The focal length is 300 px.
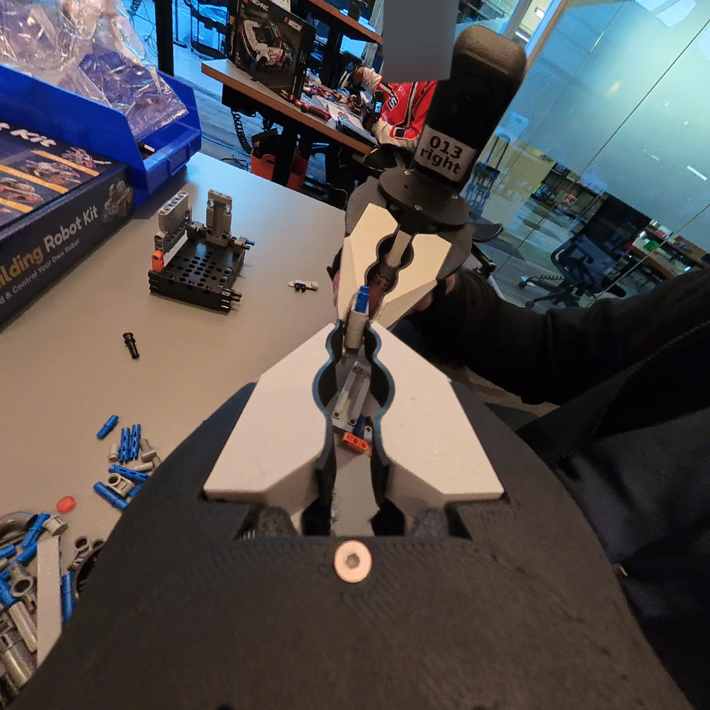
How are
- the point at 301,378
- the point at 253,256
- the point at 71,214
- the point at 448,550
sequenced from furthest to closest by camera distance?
the point at 253,256 → the point at 71,214 → the point at 301,378 → the point at 448,550

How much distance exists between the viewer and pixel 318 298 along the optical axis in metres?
0.390

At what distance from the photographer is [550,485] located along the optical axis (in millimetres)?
65

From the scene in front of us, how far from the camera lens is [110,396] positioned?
21.8 cm

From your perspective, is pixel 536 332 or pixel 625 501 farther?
pixel 536 332

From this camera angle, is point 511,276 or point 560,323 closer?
point 560,323

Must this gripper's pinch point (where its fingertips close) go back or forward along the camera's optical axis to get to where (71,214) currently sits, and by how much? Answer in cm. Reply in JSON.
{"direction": "forward", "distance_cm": 10.5}

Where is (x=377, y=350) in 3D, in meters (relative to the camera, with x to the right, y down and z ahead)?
(0.008, -0.002, 0.111)

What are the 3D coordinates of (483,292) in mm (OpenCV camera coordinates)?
(146, -71, 339)

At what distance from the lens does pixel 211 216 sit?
0.317 meters

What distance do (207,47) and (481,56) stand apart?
5.958 metres

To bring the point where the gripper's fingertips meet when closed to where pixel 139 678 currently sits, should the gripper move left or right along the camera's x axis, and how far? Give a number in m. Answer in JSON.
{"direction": "left", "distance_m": 0.028}

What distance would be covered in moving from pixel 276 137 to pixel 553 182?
3.784m

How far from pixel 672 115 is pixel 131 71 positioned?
2.598 m

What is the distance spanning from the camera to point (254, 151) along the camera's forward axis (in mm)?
1849

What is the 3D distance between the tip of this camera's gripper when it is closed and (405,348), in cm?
4.6

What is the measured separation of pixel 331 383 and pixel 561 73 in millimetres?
3933

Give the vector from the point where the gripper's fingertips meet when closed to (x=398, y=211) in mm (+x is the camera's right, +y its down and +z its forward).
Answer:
(31, -86, 59)

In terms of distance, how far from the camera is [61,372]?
0.215m

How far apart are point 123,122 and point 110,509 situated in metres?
0.356

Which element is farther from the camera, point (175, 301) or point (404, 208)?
point (175, 301)

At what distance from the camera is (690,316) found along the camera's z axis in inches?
10.39

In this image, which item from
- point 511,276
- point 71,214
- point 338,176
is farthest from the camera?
point 511,276

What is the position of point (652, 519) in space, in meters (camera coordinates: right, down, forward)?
(0.207, 0.114, 0.207)

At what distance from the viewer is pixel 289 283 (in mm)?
386

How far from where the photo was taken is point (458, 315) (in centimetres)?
33.0

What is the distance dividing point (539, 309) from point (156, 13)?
299.1cm
